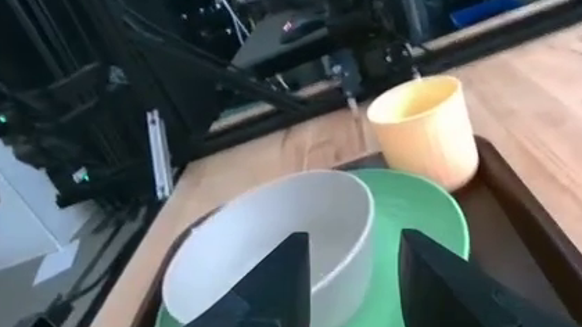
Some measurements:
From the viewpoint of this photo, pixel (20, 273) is 121 in away.
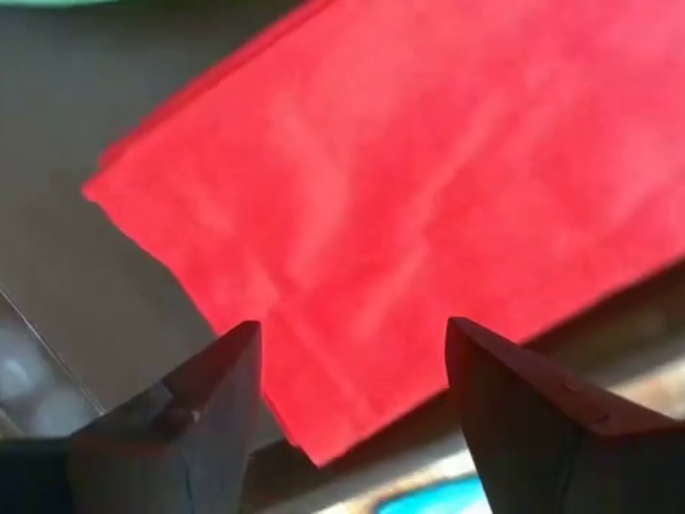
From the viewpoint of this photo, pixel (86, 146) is 6 in away.
